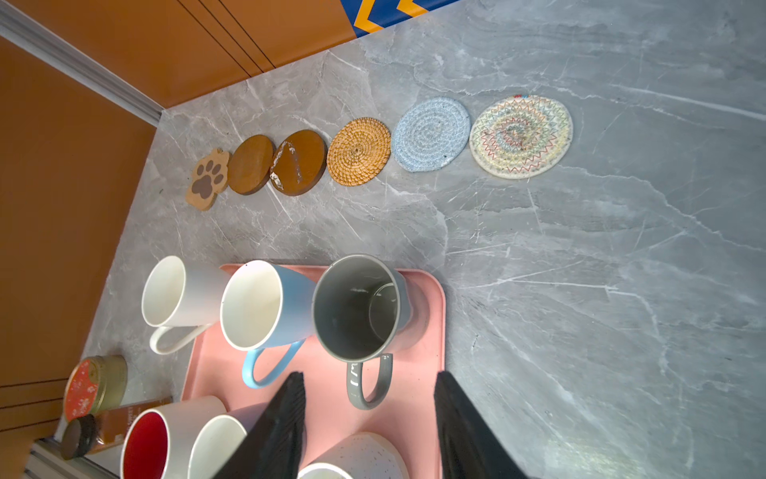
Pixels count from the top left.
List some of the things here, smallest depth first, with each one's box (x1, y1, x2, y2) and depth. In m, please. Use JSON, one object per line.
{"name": "white mug", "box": [298, 433, 409, 479], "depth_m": 0.228}
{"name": "pink tray", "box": [182, 269, 446, 479], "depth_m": 0.282}
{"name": "white mug", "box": [188, 403, 268, 479], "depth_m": 0.283}
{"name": "round woven coaster", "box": [469, 95, 573, 179], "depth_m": 0.314}
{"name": "gray mug", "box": [312, 254, 427, 410], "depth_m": 0.314}
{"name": "light blue mug", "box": [220, 260, 316, 388], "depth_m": 0.322}
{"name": "glass bottle", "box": [60, 397, 172, 459], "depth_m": 0.330}
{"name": "white mug", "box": [120, 396, 226, 479], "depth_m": 0.348}
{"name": "round woven coaster", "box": [392, 97, 471, 172], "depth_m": 0.360}
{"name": "white mug", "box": [142, 256, 231, 354], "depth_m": 0.371}
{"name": "round woven coaster", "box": [327, 118, 391, 186], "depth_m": 0.403}
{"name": "round wooden coaster", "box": [270, 130, 327, 196], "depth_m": 0.437}
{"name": "round wooden coaster", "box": [228, 135, 274, 195], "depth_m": 0.485}
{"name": "paw print coaster", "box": [186, 148, 231, 211], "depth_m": 0.536}

